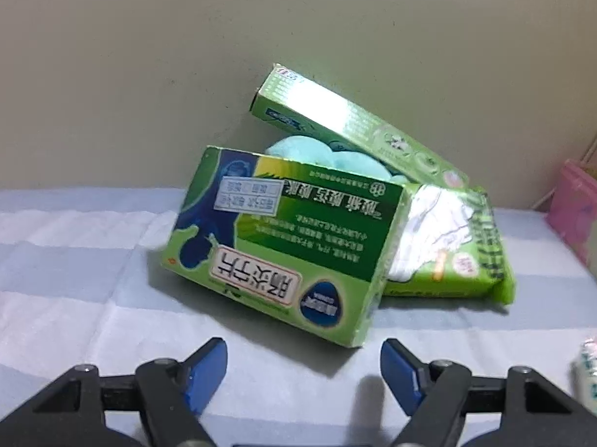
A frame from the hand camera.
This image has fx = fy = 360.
Operator: Camera distance of the green box located at (285, 244)?
Robot: 155 mm
Operator: Does the green box located at (285, 244) surpass 40 mm in width?
Robot: yep
